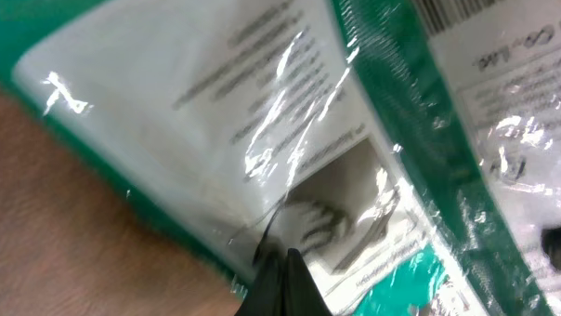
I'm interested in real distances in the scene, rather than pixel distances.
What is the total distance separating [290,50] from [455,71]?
0.050 m

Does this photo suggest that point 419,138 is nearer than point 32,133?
No

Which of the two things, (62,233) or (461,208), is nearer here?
(62,233)

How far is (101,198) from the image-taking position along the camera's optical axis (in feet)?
0.255

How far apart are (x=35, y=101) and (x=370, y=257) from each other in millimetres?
96

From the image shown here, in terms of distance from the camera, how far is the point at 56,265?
0.076 meters

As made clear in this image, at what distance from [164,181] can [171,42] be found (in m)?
0.034

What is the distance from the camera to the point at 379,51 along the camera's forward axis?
0.085 m

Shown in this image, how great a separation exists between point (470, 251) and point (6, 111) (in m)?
0.138

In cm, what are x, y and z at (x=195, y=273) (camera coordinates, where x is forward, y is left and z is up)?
(9.0, 2.5, -3.4)

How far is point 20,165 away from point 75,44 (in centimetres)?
3.1

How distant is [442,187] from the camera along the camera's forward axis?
9.6 cm

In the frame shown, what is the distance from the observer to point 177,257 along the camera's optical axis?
0.285ft

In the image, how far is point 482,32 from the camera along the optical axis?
0.281ft

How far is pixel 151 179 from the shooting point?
75mm

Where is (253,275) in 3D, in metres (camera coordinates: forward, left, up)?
(0.089, 0.008, -0.035)

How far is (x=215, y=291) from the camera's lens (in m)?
0.093

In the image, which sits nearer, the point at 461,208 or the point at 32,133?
the point at 32,133

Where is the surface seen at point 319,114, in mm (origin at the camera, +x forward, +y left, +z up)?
(83, -11, 12)

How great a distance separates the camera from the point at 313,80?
0.269ft
